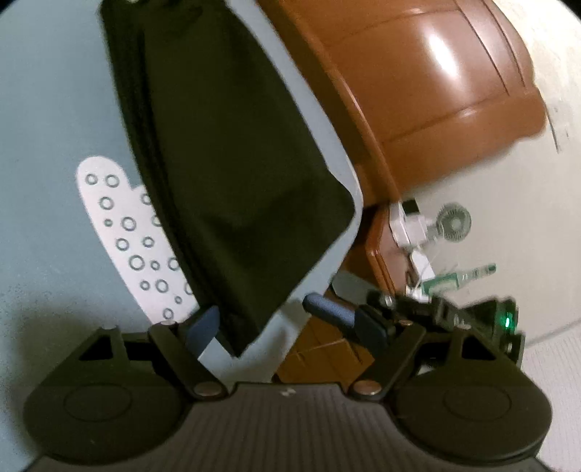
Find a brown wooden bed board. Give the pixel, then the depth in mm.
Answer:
(418, 84), 472 mm

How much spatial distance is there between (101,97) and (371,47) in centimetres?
56.9

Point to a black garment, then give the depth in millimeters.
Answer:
[232, 153], 194 millimeters

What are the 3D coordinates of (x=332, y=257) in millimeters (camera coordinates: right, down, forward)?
(61, 17, 363)

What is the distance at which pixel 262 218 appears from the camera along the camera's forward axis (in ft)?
0.699

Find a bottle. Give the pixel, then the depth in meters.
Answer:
[468,274], 0.642 meters

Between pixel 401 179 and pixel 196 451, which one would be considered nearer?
pixel 196 451

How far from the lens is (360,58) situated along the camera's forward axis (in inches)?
18.90

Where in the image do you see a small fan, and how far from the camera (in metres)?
[454, 222], 0.657 metres

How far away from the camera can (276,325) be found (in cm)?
22.9

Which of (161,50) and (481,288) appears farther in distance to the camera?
(481,288)

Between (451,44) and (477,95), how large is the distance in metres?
0.139

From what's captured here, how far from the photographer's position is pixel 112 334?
0.264 feet

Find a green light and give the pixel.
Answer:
[507,320]

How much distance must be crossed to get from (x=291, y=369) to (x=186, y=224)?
59.6 cm

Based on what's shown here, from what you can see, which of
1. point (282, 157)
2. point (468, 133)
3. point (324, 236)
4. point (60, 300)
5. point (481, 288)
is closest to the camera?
point (60, 300)

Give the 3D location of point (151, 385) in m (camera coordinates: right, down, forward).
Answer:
(-0.038, 0.039, 0.061)

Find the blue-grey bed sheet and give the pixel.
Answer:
(44, 109)

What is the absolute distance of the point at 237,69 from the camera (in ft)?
0.695

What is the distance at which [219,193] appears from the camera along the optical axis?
0.176 m

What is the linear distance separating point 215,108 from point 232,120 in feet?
0.062

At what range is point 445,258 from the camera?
76.4cm

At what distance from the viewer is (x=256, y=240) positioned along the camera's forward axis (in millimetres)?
204
